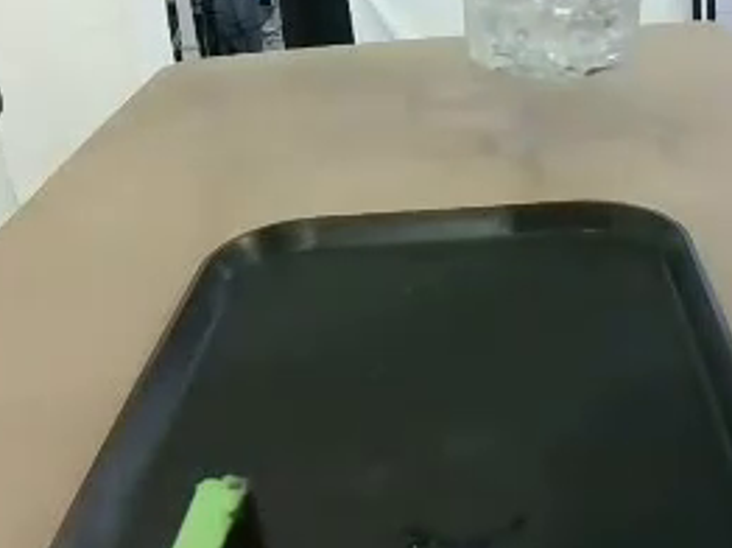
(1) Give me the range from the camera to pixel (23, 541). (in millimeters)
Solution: Approximately 378 mm.
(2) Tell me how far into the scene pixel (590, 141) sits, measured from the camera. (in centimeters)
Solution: Approximately 68 cm.
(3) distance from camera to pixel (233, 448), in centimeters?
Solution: Approximately 42 cm.
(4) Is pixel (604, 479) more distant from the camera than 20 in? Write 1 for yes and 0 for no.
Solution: 0
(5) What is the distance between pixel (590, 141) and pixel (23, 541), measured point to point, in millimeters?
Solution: Approximately 470 mm.
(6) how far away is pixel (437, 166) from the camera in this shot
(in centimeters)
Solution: Approximately 67 cm.
